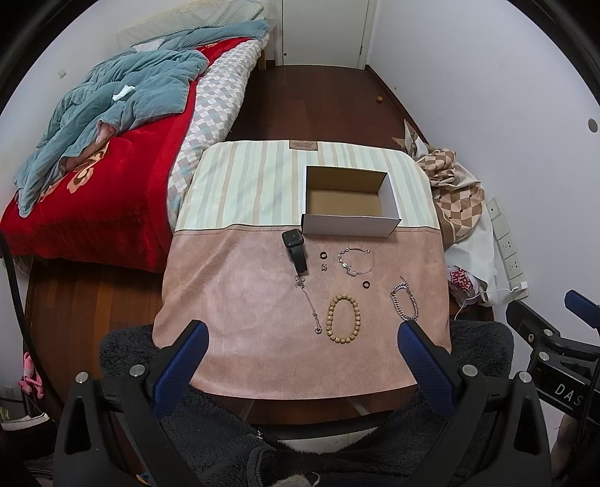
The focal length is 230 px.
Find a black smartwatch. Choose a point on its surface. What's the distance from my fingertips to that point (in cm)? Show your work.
Where the fingertips would meet: at (301, 314), depth ≈ 13.1 cm
Black smartwatch: at (295, 249), depth ≈ 39.1 cm
Forward = object depth - fingertip depth = 39.1 - 13.1 = 26.0 cm
Right of the fingertips ≈ -1.0 cm
Down from the fingertips ≈ -4.2 cm
Total distance = √(forward² + right² + down²) = √(26.0² + (-1.0)² + (-4.2)²) = 26.4 cm
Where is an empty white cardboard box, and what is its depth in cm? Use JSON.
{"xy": [351, 221], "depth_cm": 40.8}
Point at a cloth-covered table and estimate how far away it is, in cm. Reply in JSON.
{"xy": [244, 300], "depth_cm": 39.6}
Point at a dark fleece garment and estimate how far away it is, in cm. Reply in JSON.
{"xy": [263, 450], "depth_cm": 23.3}
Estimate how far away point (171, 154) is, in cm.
48.1
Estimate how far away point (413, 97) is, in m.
1.211
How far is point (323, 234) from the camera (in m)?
0.455
